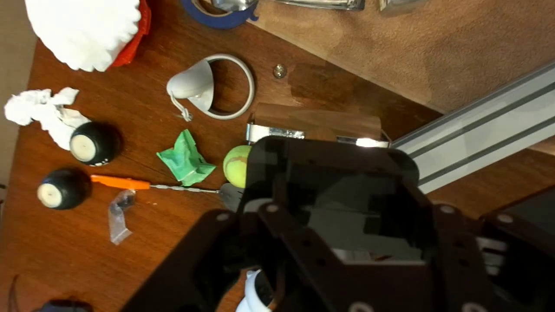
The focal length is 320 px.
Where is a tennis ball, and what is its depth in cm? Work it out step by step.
Location: (237, 166)
Endpoints: (232, 184), (238, 145)
Span in the image = sqrt((238 - 232)^2 + (184 - 145)^2) = 39 px
Physical span: about 5.6 cm
Depth = focal length * physical span / span in the image = 320 * 5.6 / 39 = 45.9 cm
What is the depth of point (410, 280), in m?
0.09
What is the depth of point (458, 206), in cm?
48.7
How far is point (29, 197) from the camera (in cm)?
57.4
